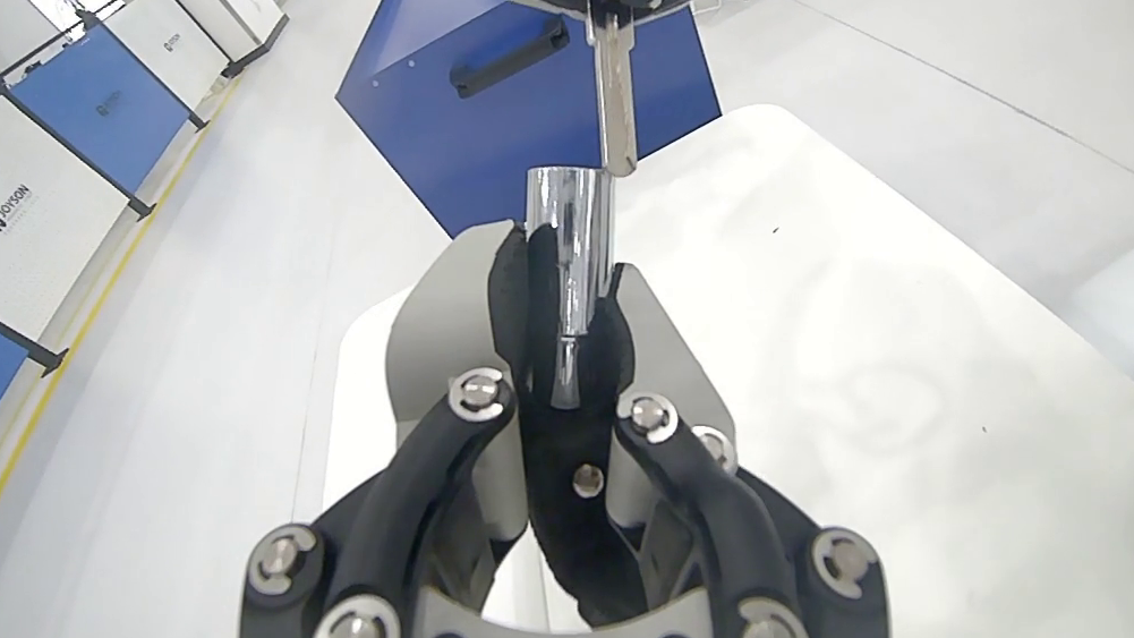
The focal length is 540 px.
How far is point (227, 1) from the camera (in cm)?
515.6
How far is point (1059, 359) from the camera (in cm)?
32.5
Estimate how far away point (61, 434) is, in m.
2.187
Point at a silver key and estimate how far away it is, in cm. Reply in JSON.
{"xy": [608, 39], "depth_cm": 11.2}
